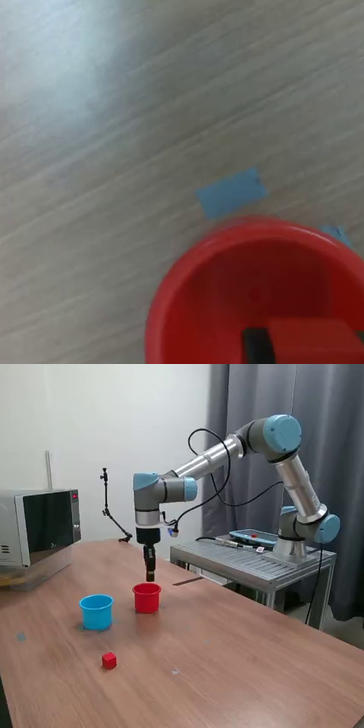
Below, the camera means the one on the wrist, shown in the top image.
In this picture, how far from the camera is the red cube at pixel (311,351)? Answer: About 13 centimetres.
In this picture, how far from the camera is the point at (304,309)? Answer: About 26 centimetres.
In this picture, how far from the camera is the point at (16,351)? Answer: About 28 centimetres.
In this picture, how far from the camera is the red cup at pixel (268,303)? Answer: About 26 centimetres.
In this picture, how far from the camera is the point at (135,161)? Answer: About 27 centimetres.
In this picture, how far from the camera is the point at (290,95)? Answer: About 26 centimetres.
